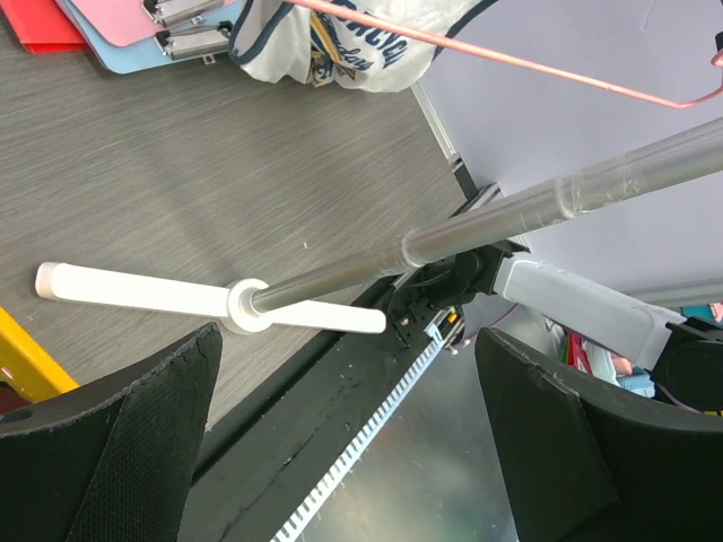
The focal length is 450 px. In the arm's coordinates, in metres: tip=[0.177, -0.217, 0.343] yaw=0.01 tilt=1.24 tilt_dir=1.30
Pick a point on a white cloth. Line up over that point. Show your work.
White cloth: pixel (279, 38)
Going straight down, the gripper lands at: (126, 369)
Error right in the image: about 0.063 m
Error up in the image: about 0.292 m
Image right, in the arm's axes = (cos(yaw), sin(yaw)) = (cos(0.01), sin(0.01)) = (1.000, 0.010)
Image up, in the arm's axes = (-sin(yaw), cos(yaw)) = (-0.010, 1.000)
Move = error right * image right + error up * image up = 0.063 * (1.000, 0.010) + 0.292 * (-0.010, 1.000) = (0.060, 0.293) m
New position = tip + move = (0.177, -0.217) + (0.060, 0.293) = (0.237, 0.076) m
Length of the move = sqrt(0.060^2 + 0.293^2) = 0.299 m
Lined up already (within 0.02 m)? 0.299 >= 0.02, so no
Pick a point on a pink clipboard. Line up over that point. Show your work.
Pink clipboard: pixel (121, 22)
Going straight down, the gripper lands at: (126, 369)
Error right in the image: about -0.052 m
Error up in the image: about 0.322 m
Image right, in the arm's axes = (cos(yaw), sin(yaw)) = (cos(0.01), sin(0.01)) = (1.000, 0.010)
Image up, in the arm's axes = (-sin(yaw), cos(yaw)) = (-0.010, 1.000)
Move = error right * image right + error up * image up = -0.052 * (1.000, 0.010) + 0.322 * (-0.010, 1.000) = (-0.055, 0.321) m
New position = tip + move = (0.177, -0.217) + (-0.055, 0.321) = (0.122, 0.104) m
Length of the move = sqrt((-0.055)^2 + 0.321^2) = 0.326 m
Lined up already (within 0.02 m)? 0.326 >= 0.02, so no
